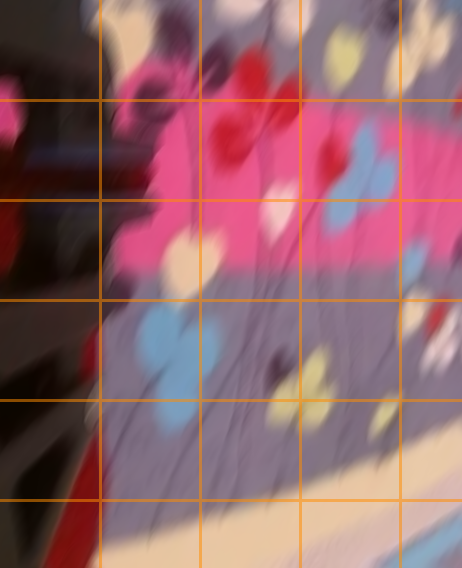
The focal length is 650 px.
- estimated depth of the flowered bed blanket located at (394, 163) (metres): 0.45
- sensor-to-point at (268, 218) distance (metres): 0.40
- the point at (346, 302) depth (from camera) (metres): 0.48
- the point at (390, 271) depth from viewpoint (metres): 0.50
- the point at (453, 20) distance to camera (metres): 0.43
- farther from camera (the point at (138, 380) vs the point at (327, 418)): point at (327, 418)
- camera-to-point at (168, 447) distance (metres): 0.42
